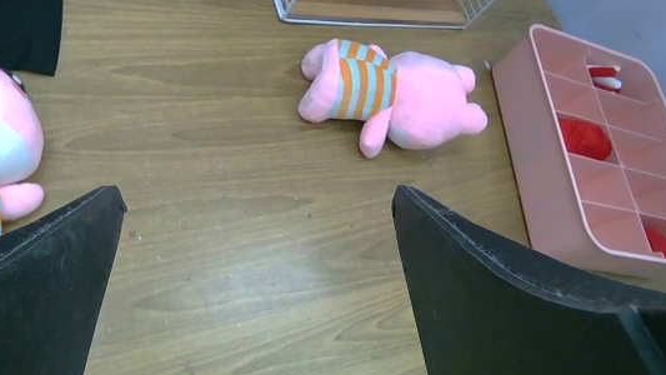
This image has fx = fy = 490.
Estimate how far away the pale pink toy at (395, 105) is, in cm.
53.3
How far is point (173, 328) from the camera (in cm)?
39.1
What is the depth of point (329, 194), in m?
0.502
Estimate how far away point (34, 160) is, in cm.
37.5
